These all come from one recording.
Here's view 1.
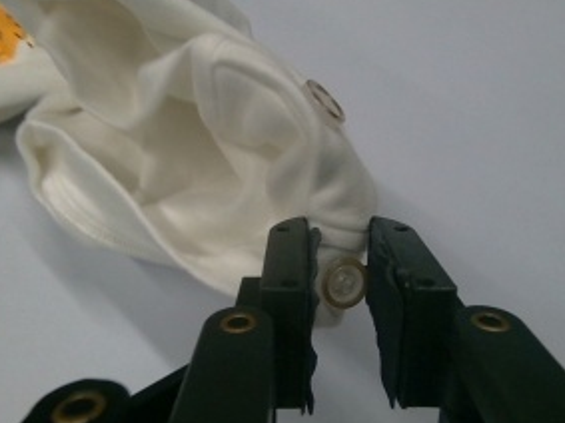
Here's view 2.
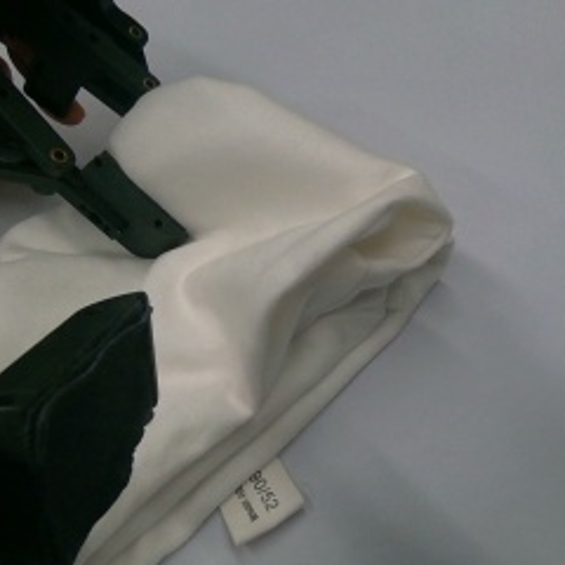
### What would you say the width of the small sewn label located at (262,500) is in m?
It's about 0.015m across.

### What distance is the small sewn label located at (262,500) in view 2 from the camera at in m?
Its depth is about 0.141m.

